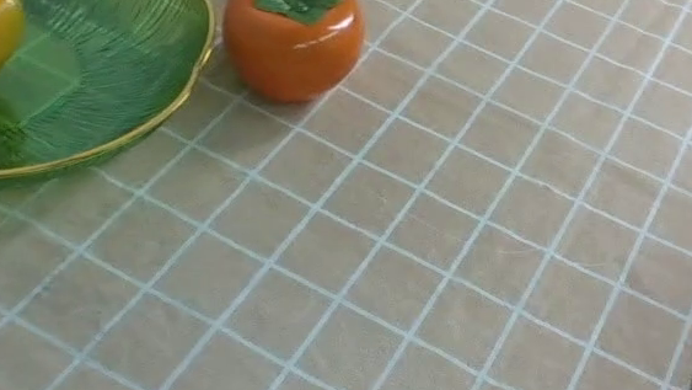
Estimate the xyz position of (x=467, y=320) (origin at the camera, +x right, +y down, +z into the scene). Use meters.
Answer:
(0.055, 0.057, 0.508)

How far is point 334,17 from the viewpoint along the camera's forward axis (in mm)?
570

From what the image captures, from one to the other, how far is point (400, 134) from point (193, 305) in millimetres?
163

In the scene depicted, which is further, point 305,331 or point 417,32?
point 417,32

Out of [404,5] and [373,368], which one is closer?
[373,368]

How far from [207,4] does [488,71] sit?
172 millimetres

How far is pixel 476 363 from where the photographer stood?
0.492 metres

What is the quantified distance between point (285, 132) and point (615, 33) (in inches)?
9.72

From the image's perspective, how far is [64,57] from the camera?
22.83 inches

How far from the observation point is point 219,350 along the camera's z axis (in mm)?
475

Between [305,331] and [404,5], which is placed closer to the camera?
[305,331]

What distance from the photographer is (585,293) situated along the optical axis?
0.535 meters

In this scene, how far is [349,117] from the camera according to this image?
59.6 cm

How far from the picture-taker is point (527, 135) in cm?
61.3

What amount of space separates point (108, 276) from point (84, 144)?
0.076 meters

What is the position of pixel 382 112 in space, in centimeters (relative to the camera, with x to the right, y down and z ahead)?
(2.0, -4.5, 60.5)

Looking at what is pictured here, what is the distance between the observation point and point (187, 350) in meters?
0.472

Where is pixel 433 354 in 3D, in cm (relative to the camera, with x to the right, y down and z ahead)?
(3.8, 7.0, 49.1)

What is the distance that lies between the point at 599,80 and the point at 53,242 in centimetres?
33.8

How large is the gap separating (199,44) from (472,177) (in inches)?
6.24

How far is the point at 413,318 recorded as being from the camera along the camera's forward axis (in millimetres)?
504
